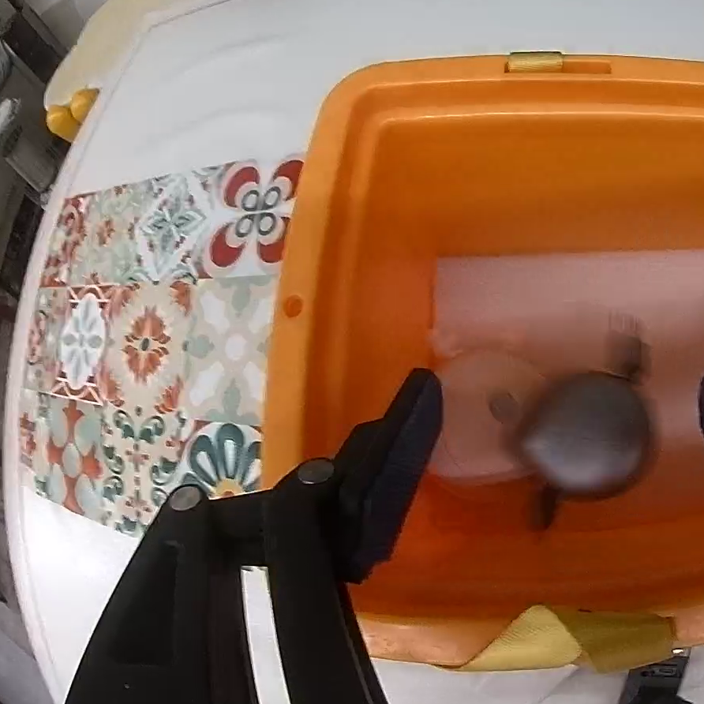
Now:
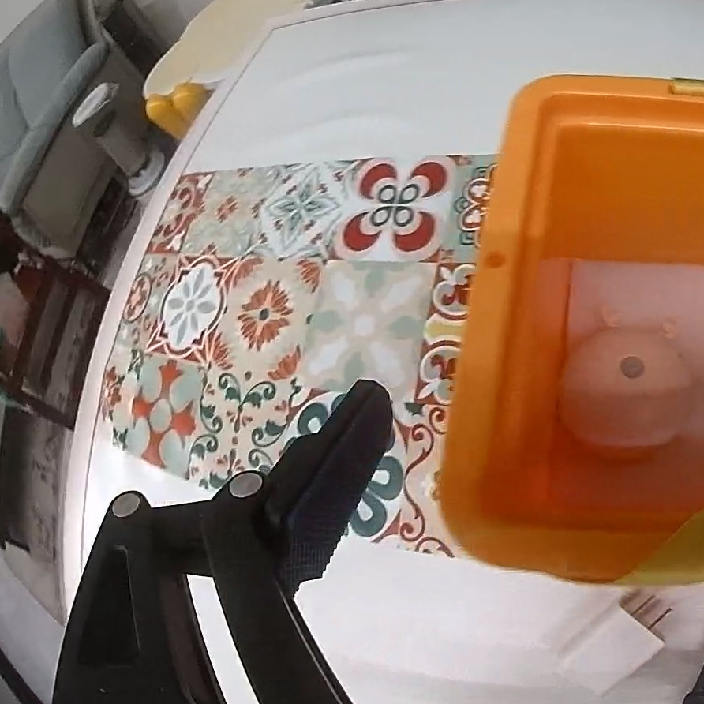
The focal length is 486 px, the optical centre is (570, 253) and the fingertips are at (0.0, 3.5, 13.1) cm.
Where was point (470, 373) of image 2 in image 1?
[269, 437]
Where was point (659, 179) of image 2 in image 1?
[508, 169]
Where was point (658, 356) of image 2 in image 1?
[525, 368]
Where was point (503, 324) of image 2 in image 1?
[296, 379]
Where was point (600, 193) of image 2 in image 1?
[445, 190]
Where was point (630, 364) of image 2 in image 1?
[493, 380]
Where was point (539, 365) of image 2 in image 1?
[392, 386]
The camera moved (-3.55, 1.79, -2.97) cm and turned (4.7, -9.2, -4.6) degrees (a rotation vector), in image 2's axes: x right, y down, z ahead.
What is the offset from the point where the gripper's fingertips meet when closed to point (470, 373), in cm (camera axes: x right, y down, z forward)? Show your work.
In image 1: (269, 437)
Lens distortion: too large to triangulate
Depth by eye ~ 14.5 cm
Right of the camera ~ -3.1 cm
Down from the camera ~ 3.7 cm
From the fingertips = (right, down, depth) - fingertips = (-3.1, 3.7, 14.5) - (0.0, 3.5, 13.1) = (-3.1, 0.2, 1.4) cm
Is that point where the fingertips would close? maybe
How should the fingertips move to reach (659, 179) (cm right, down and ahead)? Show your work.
In image 1: (508, 169)
Lens distortion: small
Without the rotation = (508, 169) rotated by (-4.7, 9.2, 4.6) degrees = (592, 209)
Shift in x = 592 - 659 = -67 px
Pixels from centre = 592 - 570 = 22 px
Depth = (focal length * move right - pixels from centre * move ahead) / shift = (486 * (-3.55) - 22 * (-2.97)) / (-67) = (-1725.3 - (-65.34)) / (-67) = -1659.96 / (-67) = 24.8 cm
Right of the camera = (x - centre x) * depth / focal length = (659 - 570) * 24.8 / 486 = 4.5 cm
Down from the camera = (y - centre y) * depth / focal length = (179 - 253) * 24.8 / 486 = -3.8 cm
From the fingertips = (right, down, depth) - fingertips = (4.5, -3.8, 24.8) - (0.0, 3.5, 13.1) = (4.5, -7.3, 11.7) cm
Is that point where the fingertips would close? no
